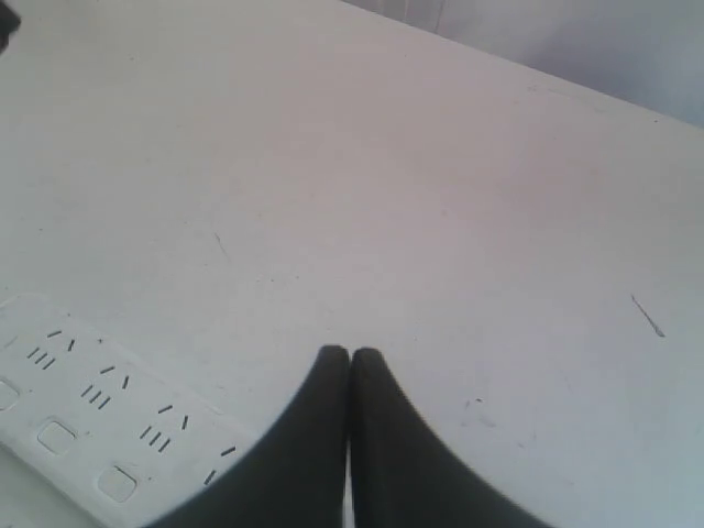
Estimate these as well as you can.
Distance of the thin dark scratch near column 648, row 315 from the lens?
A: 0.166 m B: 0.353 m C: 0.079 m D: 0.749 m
B

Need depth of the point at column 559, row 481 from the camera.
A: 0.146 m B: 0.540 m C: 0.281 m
C

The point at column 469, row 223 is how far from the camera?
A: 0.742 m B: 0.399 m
B

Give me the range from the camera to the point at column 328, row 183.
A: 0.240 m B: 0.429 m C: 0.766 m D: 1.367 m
B

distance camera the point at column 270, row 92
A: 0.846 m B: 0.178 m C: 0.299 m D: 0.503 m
D

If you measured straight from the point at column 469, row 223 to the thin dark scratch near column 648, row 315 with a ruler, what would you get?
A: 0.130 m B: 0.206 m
A

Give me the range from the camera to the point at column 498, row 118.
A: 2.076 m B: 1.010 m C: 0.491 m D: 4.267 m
C

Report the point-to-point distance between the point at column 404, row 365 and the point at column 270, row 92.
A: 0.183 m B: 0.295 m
B

